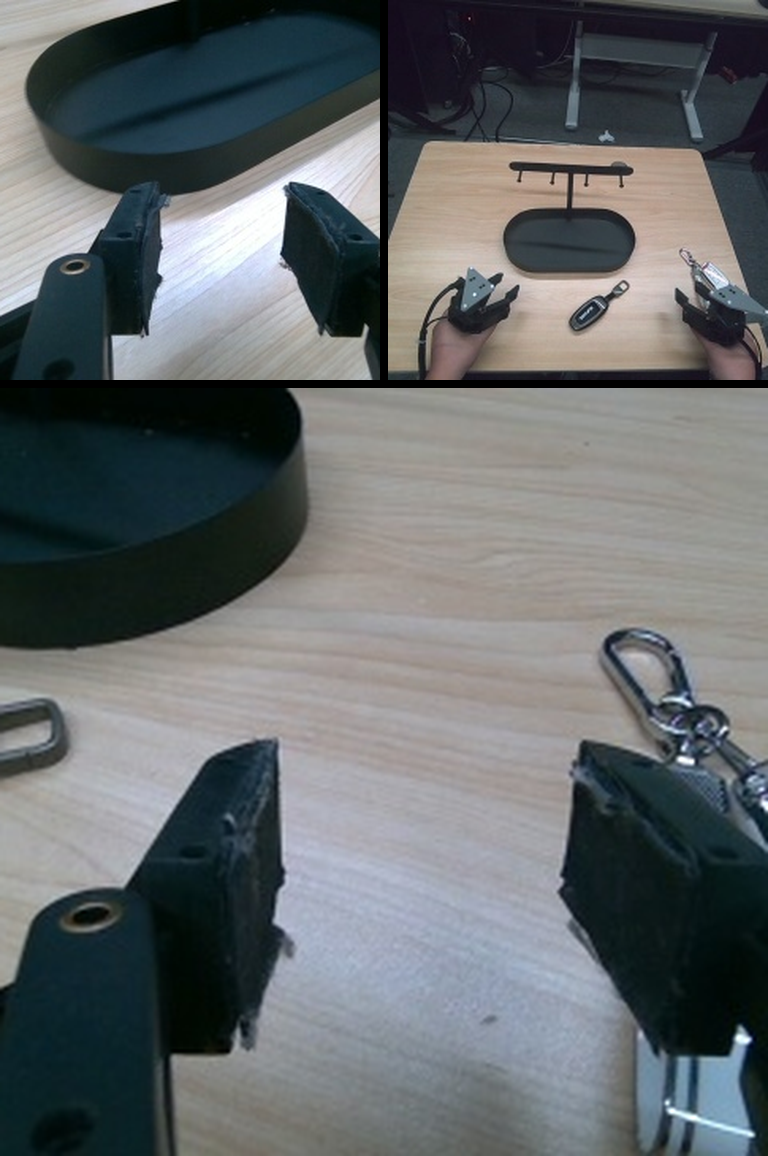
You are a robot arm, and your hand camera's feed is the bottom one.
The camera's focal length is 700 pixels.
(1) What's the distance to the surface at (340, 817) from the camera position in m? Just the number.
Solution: 0.167
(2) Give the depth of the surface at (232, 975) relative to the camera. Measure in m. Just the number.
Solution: 0.073
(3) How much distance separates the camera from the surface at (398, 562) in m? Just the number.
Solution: 0.237
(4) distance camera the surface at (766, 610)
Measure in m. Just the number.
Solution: 0.219
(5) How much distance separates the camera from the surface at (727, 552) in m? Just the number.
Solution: 0.241
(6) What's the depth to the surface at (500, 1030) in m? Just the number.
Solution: 0.134
